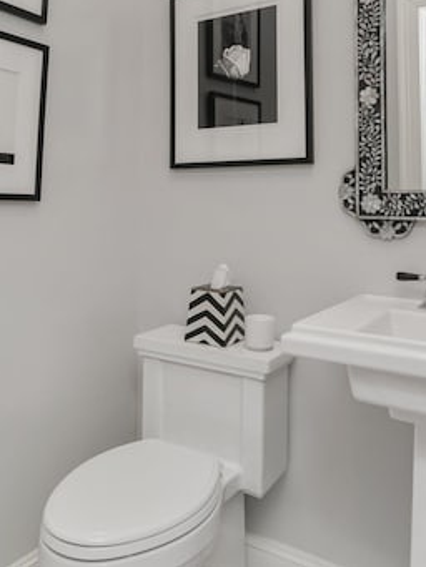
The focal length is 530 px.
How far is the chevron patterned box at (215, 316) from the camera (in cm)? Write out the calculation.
Edges: (210, 284), (210, 345)
True size ≈ 18.1 cm
Apparent size = 345 − 284 = 61 px
Depth = focal length × true size ÷ apparent size = 530 × 18.1 ÷ 61 = 157.3 cm
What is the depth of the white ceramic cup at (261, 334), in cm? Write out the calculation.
Edges: (259, 313), (259, 351)
True size ≈ 10.7 cm
Apparent size = 351 − 313 = 38 px
Depth = focal length × true size ÷ apparent size = 530 × 10.7 ÷ 38 = 149.2 cm
